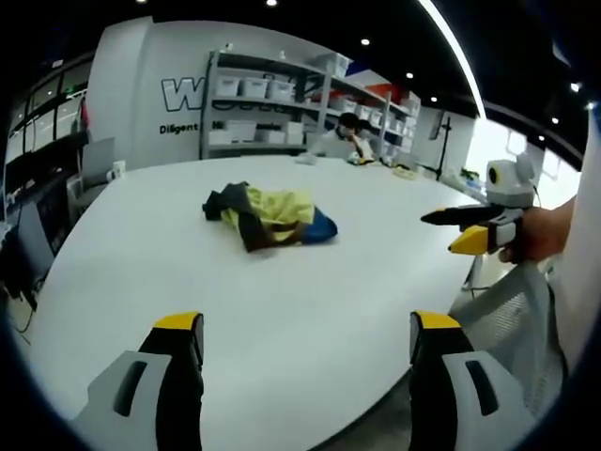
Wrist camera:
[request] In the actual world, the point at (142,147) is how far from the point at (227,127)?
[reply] about 1.175 meters
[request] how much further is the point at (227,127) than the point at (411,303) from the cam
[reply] about 1.765 meters
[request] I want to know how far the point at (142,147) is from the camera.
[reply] about 1.737 meters
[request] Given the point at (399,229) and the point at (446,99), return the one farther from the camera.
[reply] the point at (446,99)
